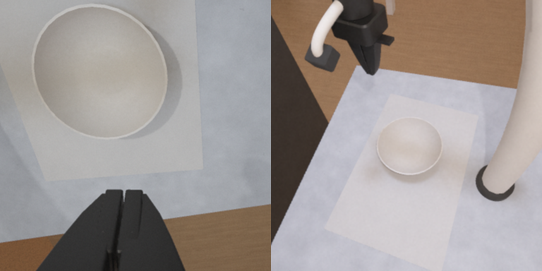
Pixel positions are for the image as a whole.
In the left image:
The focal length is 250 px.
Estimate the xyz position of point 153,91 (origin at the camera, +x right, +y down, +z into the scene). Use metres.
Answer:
(0.025, -0.059, 0.335)

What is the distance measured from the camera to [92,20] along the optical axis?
0.306 meters

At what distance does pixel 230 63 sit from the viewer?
333mm

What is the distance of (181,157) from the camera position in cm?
40.8

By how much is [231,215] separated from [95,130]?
140.6 cm

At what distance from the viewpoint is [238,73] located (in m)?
0.338

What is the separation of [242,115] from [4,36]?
35.5cm

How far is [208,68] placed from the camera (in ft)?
1.113

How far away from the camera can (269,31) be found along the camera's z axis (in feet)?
1.012

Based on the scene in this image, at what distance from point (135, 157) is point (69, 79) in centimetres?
16.1

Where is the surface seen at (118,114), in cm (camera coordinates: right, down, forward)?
(-2.4, -3.0, 36.6)

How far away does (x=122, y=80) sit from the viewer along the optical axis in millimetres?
357

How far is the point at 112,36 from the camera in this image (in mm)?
327

